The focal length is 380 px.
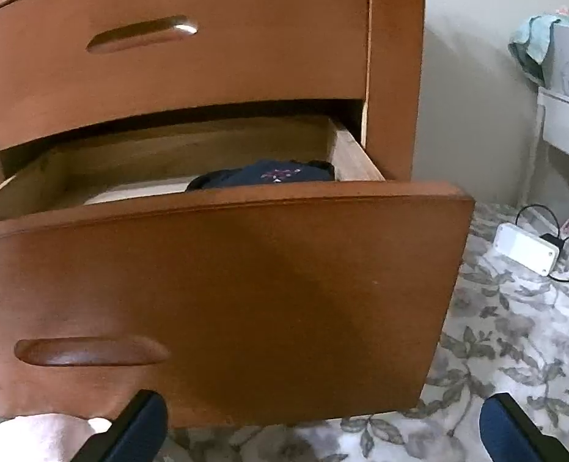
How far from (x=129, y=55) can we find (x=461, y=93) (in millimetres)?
618

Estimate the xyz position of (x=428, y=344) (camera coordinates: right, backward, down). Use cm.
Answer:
(7.4, -17.8, 5.8)

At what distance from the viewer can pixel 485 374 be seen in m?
0.356

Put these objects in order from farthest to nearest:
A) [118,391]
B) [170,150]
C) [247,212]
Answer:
[170,150] → [118,391] → [247,212]

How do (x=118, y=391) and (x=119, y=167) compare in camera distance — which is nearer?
(x=118, y=391)

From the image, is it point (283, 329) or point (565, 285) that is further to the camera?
point (565, 285)

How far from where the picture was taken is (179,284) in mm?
152

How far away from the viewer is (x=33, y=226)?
0.447 feet

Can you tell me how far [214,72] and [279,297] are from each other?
222 millimetres

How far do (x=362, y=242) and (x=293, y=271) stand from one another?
0.030m

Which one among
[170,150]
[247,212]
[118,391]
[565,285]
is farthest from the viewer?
[565,285]

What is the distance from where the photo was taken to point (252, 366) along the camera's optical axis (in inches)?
7.02

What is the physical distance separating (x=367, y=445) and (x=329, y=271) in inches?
9.44

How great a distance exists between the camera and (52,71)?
0.905 feet

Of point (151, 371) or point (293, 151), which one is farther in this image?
point (293, 151)

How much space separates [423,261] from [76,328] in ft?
0.548

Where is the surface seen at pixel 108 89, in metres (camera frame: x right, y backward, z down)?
(-0.157, -0.293, -0.130)

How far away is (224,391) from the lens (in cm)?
18.7

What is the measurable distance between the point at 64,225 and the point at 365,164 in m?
0.211

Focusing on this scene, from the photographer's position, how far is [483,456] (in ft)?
0.885

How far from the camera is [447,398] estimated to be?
13.23 inches

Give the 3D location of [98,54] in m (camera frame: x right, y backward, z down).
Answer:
(-0.165, -0.276, -0.160)

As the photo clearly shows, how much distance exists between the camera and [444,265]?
154 millimetres
